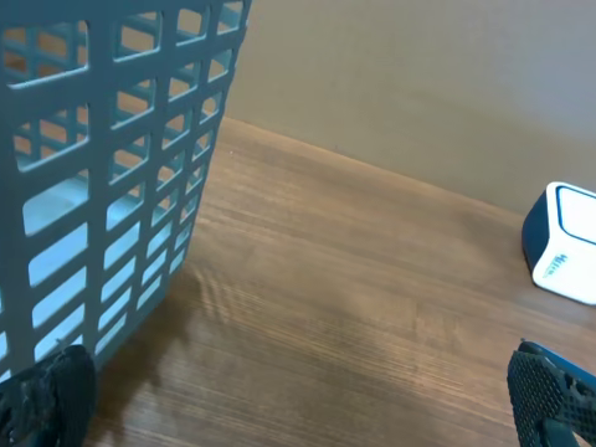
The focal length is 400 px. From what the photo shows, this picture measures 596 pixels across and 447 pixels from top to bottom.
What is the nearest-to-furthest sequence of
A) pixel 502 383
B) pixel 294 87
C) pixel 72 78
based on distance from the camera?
pixel 72 78, pixel 502 383, pixel 294 87

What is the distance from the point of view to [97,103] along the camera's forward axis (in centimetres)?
12.4

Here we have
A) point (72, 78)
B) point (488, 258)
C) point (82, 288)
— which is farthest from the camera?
point (488, 258)

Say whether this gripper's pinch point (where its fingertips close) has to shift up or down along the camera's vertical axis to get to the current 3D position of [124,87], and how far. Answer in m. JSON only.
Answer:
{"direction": "up", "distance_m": 0.079}

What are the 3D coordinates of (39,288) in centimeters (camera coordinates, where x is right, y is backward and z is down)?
(-8.7, -13.5, 2.2)

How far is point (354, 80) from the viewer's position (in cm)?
55.3

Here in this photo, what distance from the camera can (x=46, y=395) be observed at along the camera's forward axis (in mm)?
77

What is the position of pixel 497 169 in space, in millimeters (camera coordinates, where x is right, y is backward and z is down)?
(289, -577, -78)

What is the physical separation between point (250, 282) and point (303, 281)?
50mm

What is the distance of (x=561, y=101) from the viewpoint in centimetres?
51.3

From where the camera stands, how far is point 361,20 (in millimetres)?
512

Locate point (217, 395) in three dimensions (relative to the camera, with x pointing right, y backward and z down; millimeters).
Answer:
(-52, -260, 111)

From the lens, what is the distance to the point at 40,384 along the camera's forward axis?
75 mm

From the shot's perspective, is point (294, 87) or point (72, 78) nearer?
point (72, 78)

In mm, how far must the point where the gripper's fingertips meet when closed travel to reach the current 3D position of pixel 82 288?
115

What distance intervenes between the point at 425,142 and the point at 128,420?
0.502 m

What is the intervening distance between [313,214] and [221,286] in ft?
0.529

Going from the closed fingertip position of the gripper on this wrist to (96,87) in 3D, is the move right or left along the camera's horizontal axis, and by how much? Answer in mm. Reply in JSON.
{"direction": "left", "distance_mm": 61}

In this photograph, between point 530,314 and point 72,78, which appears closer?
point 72,78

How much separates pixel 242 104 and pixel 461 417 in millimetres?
491

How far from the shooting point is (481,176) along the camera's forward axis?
23.11 inches

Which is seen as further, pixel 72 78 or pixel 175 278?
pixel 175 278

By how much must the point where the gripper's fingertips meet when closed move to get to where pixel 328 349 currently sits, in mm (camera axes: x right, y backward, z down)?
(23, -218, 64)

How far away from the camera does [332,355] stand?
1.012ft

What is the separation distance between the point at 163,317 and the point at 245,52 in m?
0.406

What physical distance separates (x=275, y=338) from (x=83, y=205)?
0.662ft

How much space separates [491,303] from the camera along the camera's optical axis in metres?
0.408
